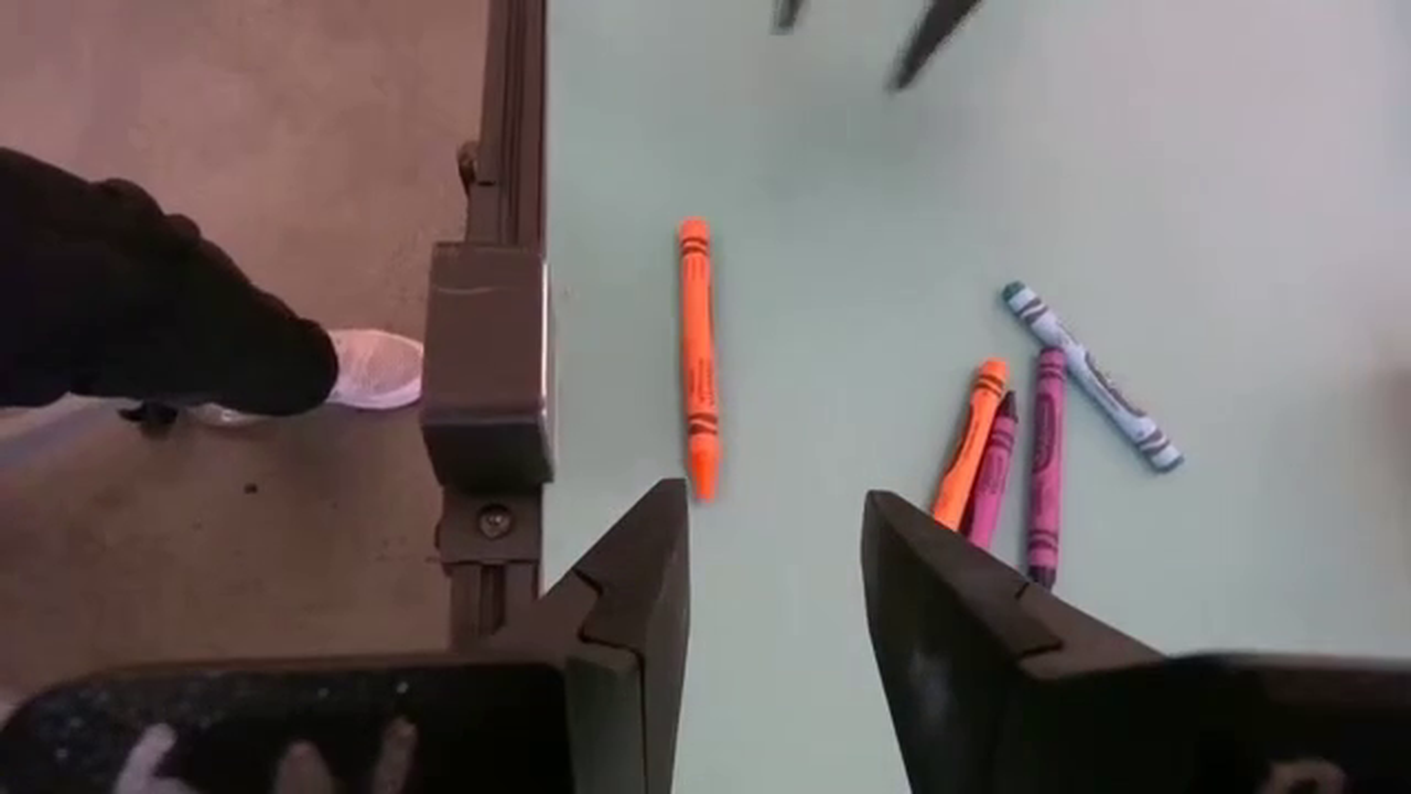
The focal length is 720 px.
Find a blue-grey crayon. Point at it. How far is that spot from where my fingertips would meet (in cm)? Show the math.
Where the fingertips would meet: pixel (786, 521), depth ≈ 10.9 cm
Blue-grey crayon: pixel (1030, 309), depth ≈ 25.7 cm
Forward = object depth - fingertip depth = 25.7 - 10.9 = 14.8 cm
Right of the fingertips ≈ 10.2 cm
Down from the fingertips ≈ -5.0 cm
Distance = √(forward² + right² + down²) = √(14.8² + 10.2² + (-5.0)²) = 18.7 cm
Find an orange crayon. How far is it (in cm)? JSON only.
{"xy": [697, 340], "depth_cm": 21.6}
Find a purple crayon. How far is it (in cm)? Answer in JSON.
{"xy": [1046, 488], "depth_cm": 22.3}
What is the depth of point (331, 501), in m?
0.961
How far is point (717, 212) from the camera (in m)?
0.243
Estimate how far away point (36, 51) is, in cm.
109.1
